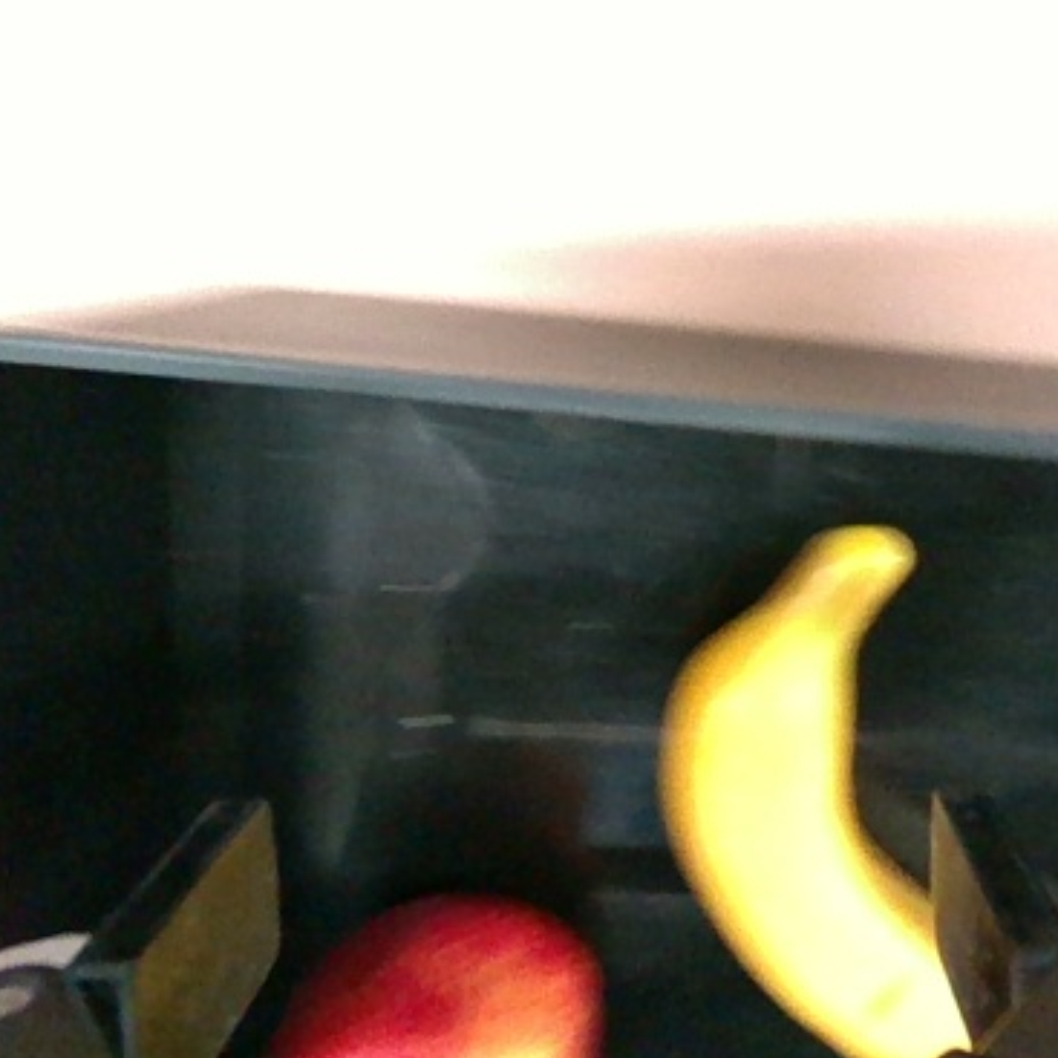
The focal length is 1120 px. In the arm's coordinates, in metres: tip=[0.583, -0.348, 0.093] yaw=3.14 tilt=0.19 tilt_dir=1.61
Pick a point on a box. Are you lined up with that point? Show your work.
Box: at (615, 474)
Going straight down, the gripper lands at: (632, 545)
Offset right in the image ≈ -0.003 m
Offset up in the image ≈ 0.018 m
Image right, in the arm's axes = (cos(yaw), sin(yaw)) = (cos(3.14), sin(3.14)) = (-1.000, 0.002)
Image up, in the arm's axes = (-sin(yaw), cos(yaw)) = (-0.002, -1.000)
Move = offset right * image right + offset up * image up = -0.003 * (-1.000, 0.002) + 0.018 * (-0.002, -1.000) = (0.003, -0.018) m
Target = tip + move = (0.583, -0.348) + (0.003, -0.018) = (0.586, -0.366) m
Length of the move = sqrt(0.003^2 + (-0.018)^2) = 0.018 m
Lined up (within 0.02 m)? 0.018 < 0.02, so yes
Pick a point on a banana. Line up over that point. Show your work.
Banana: at (788, 820)
Going straight down, the gripper lands at: (632, 545)
Offset right in the image ≈ 0.035 m
Offset up in the image ≈ -0.060 m
Image right, in the arm's axes = (cos(yaw), sin(yaw)) = (cos(3.14), sin(3.14)) = (-1.000, 0.002)
Image up, in the arm's axes = (-sin(yaw), cos(yaw)) = (-0.002, -1.000)
Move = offset right * image right + offset up * image up = 0.035 * (-1.000, 0.002) + (-0.060) * (-0.002, -1.000) = (-0.035, 0.060) m
Target = tip + move = (0.583, -0.348) + (-0.035, 0.060) = (0.548, -0.288) m
Length of the move = sqrt((-0.035)^2 + 0.060^2) = 0.069 m
Lined up before moving (within 0.02 m)? 0.069 >= 0.02, so no
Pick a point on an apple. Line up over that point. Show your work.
Apple: at (442, 993)
Going straight down, the gripper lands at: (632, 545)
Offset right in the image ≈ -0.046 m
Offset up in the image ≈ -0.094 m
Image right, in the arm's axes = (cos(yaw), sin(yaw)) = (cos(3.14), sin(3.14)) = (-1.000, 0.002)
Image up, in the arm's axes = (-sin(yaw), cos(yaw)) = (-0.002, -1.000)
Move = offset right * image right + offset up * image up = -0.046 * (-1.000, 0.002) + (-0.094) * (-0.002, -1.000) = (0.046, 0.094) m
Target = tip + move = (0.583, -0.348) + (0.046, 0.094) = (0.629, -0.254) m
Length of the move = sqrt(0.046^2 + 0.094^2) = 0.105 m
Lined up before moving (within 0.02 m)? 0.105 >= 0.02, so no
